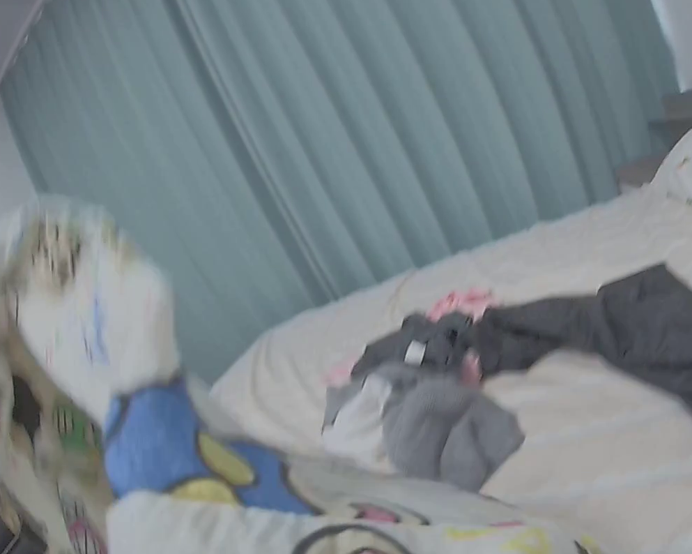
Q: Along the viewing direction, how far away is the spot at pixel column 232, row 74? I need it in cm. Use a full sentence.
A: Seen from the camera, the spot at pixel column 232, row 74 lies at a depth of 153.5 cm.
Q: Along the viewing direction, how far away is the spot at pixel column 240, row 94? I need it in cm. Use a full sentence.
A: Seen from the camera, the spot at pixel column 240, row 94 lies at a depth of 155.3 cm.
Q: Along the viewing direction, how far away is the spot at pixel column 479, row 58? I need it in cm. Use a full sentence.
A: Seen from the camera, the spot at pixel column 479, row 58 lies at a depth of 120.9 cm.
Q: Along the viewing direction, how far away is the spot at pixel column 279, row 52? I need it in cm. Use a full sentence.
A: Seen from the camera, the spot at pixel column 279, row 52 lies at a depth of 145.1 cm.
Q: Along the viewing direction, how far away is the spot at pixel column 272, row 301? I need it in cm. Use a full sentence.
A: Seen from the camera, the spot at pixel column 272, row 301 lies at a depth of 187.6 cm.
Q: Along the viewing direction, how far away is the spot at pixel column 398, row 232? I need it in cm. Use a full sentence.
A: Seen from the camera, the spot at pixel column 398, row 232 lies at a depth of 153.9 cm.
